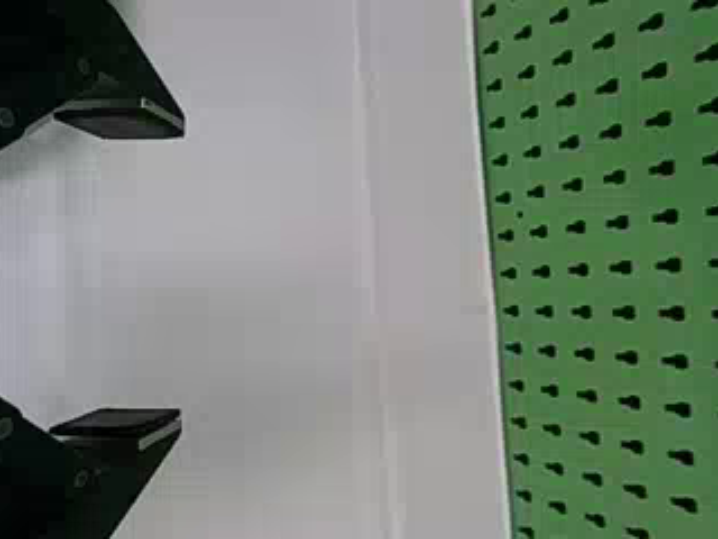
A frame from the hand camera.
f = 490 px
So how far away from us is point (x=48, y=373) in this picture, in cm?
around 35.1 cm
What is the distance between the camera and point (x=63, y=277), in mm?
around 361 mm
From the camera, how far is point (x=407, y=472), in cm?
around 54.0 cm
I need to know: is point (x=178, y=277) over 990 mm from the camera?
nope
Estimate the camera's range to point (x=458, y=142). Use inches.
around 24.4 in
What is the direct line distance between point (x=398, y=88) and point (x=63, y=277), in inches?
around 15.4 in
